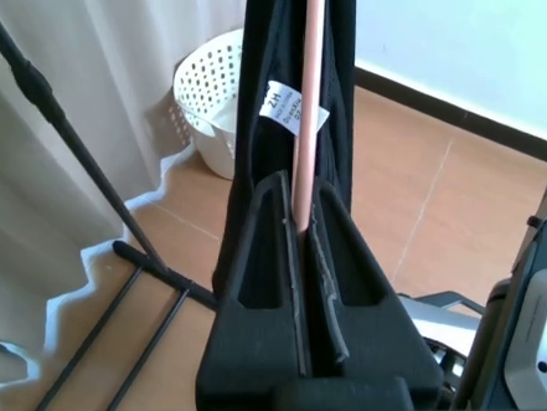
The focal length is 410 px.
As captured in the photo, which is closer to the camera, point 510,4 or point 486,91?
point 510,4

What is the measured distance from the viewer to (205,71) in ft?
4.239

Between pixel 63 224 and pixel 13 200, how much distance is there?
0.199 meters

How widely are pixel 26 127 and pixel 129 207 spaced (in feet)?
1.930

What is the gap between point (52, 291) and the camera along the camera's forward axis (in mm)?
1117

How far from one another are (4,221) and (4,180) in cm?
9.1

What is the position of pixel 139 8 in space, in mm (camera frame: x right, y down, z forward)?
(-301, -444, 899)

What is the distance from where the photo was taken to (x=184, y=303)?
117.8 cm

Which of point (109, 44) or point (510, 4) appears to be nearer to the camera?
point (109, 44)

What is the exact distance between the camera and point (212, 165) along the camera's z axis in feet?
4.324

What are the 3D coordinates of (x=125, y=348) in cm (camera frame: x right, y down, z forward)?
(-41.2, 39.8, 112.1)

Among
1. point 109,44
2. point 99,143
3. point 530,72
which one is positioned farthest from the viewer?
point 530,72

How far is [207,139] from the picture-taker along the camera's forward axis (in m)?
1.138

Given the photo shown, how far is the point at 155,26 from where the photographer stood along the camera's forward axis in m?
0.985

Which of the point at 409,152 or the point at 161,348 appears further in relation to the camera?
the point at 409,152

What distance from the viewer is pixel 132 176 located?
119.8 cm

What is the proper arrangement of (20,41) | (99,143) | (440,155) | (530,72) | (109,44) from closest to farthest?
(20,41), (109,44), (99,143), (530,72), (440,155)

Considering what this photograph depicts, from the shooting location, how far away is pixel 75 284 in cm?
113.5

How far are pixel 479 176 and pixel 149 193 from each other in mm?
1105

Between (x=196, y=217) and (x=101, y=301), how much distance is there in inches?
14.84

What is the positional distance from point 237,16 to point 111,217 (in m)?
0.742

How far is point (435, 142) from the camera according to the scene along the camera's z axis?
4.781 ft

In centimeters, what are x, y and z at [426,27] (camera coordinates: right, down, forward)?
(48.2, -56.2, 128.7)
